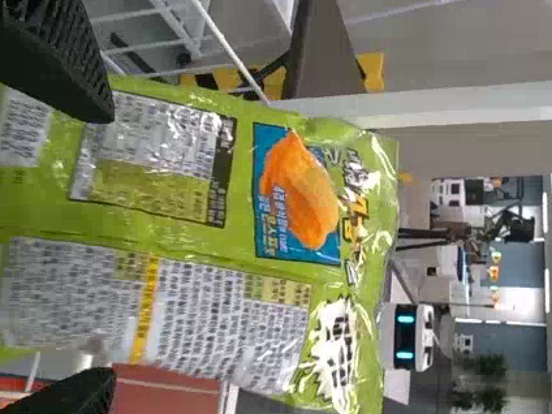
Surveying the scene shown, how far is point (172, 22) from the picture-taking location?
75.67 inches

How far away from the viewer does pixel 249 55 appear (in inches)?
77.63

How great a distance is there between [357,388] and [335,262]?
0.233ft

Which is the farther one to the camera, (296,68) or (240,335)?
(296,68)

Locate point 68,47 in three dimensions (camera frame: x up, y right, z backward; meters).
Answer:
(0.046, -0.060, -0.156)

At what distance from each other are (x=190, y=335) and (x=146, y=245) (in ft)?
0.137

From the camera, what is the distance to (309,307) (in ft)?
0.799

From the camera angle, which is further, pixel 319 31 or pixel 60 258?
pixel 319 31

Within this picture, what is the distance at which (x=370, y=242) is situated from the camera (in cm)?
28.0

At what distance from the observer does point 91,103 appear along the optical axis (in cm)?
17.6

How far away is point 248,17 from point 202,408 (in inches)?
76.12

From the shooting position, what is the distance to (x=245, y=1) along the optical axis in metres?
2.042

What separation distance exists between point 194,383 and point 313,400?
6.9 centimetres

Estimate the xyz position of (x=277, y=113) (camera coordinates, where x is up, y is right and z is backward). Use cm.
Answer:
(4.8, 0.1, -26.9)

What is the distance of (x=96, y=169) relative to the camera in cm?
22.4

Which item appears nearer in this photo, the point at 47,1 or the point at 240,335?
the point at 47,1

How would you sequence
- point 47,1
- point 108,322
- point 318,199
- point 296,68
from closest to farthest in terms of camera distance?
point 47,1 → point 108,322 → point 318,199 → point 296,68

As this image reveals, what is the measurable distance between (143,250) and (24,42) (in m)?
0.097

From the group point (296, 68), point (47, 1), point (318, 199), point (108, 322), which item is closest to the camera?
point (47, 1)

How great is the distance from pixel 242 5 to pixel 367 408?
6.523 feet

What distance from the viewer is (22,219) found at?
0.209 m

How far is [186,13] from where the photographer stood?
200.0cm

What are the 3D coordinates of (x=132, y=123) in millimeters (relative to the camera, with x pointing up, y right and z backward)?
(37, -64, -237)
